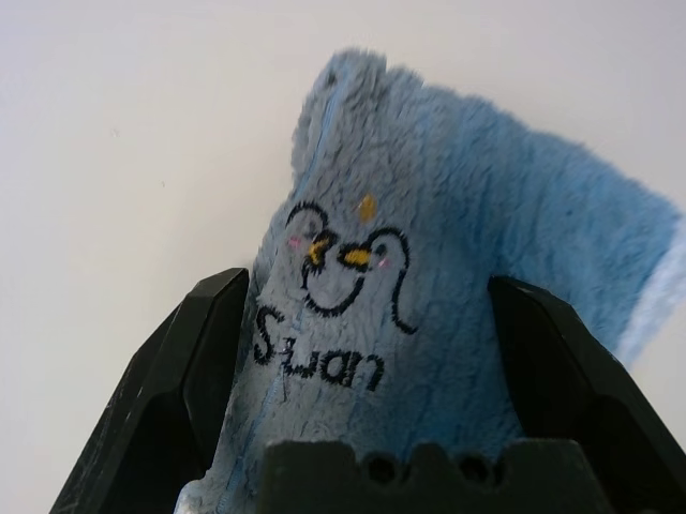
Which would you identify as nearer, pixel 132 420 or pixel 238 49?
pixel 132 420

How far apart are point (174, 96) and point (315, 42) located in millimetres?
50

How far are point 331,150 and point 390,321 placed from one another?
0.163 feet

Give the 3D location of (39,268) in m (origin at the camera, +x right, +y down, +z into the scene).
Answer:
(-0.092, 0.004, 0.129)

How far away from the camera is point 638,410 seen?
72 mm

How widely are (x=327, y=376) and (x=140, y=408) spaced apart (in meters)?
0.05

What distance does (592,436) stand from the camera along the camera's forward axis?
0.262ft

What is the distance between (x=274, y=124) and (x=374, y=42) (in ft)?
0.15

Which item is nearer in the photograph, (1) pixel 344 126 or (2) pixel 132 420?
(2) pixel 132 420

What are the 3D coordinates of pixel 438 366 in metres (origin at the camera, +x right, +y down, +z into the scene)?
(0.028, 0.030, 0.116)

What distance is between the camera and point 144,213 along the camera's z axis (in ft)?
0.43

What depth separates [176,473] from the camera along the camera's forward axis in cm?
7.9

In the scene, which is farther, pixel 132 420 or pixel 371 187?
pixel 371 187

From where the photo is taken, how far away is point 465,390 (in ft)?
0.38

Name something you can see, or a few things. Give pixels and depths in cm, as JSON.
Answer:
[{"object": "rag", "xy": [450, 269], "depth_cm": 11.9}]

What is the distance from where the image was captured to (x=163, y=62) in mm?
136

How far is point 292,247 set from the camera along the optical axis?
116 mm

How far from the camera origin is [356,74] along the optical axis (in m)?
0.12
